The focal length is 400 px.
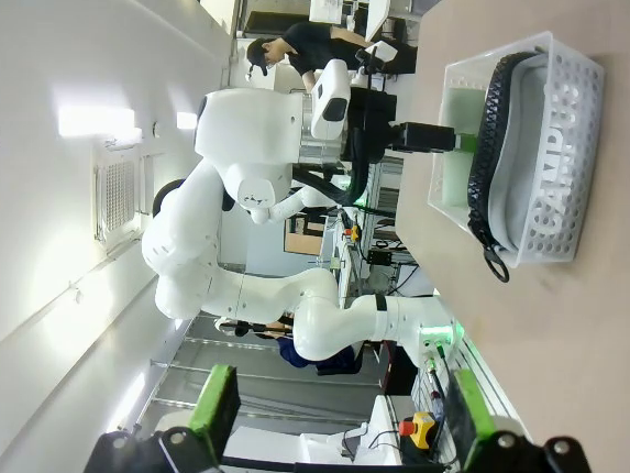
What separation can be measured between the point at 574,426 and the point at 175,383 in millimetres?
5434

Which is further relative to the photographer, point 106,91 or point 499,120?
point 106,91

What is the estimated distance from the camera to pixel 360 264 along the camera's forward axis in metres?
2.227

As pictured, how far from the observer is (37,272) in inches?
108.48

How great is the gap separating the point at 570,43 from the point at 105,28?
4119 mm

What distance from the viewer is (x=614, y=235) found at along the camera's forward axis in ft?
0.984

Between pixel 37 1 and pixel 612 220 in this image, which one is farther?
pixel 37 1

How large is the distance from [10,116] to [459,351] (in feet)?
10.445

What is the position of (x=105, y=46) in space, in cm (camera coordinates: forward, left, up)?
(327.3, 204.8, 189.6)

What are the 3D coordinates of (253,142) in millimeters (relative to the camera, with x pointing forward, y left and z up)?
(429, 67, 104)

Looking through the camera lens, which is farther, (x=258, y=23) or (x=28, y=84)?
(x=258, y=23)

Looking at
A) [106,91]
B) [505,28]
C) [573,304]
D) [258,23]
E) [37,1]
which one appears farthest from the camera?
[258,23]

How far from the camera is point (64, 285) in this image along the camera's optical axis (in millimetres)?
3117

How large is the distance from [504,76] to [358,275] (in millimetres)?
1946

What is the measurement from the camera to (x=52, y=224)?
2928mm

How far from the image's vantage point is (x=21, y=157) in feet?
8.116

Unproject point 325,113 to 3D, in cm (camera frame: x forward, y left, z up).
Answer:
(39.3, -1.1, 12.4)

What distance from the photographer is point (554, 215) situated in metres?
0.332

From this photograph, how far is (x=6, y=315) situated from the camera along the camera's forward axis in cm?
237.6

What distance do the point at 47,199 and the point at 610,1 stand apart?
3.602 metres

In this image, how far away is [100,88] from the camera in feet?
10.996

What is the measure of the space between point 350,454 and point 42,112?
10.625 feet

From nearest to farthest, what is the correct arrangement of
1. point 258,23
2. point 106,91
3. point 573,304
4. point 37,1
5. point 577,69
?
1. point 577,69
2. point 573,304
3. point 37,1
4. point 106,91
5. point 258,23
